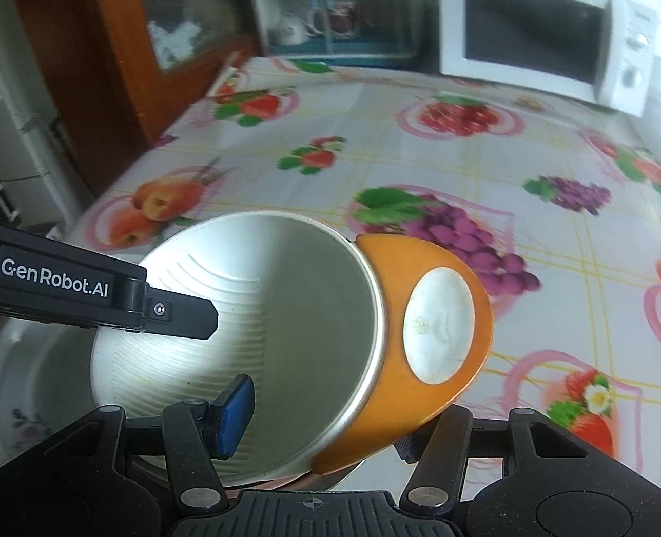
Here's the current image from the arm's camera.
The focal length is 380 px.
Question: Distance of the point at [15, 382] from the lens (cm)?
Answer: roughly 22.0 centimetres

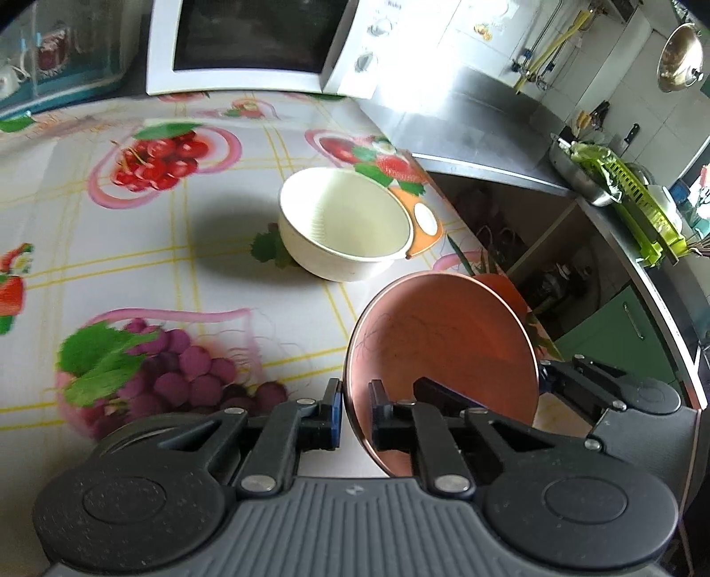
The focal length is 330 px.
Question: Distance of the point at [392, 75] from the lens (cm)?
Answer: roughly 79.7 centimetres

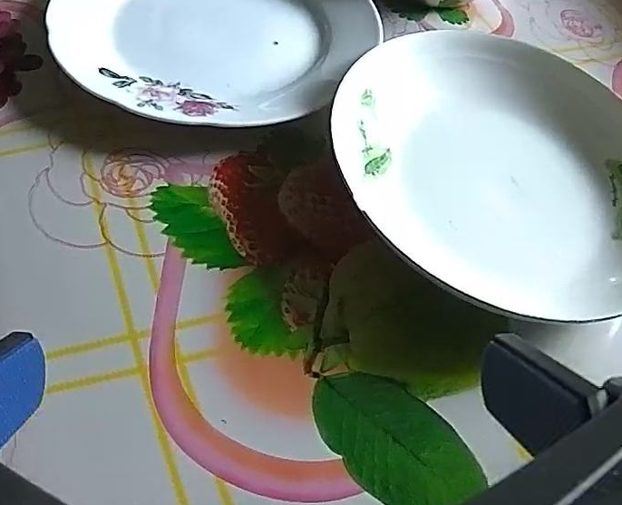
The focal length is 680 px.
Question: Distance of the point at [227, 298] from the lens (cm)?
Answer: roughly 25.8 centimetres

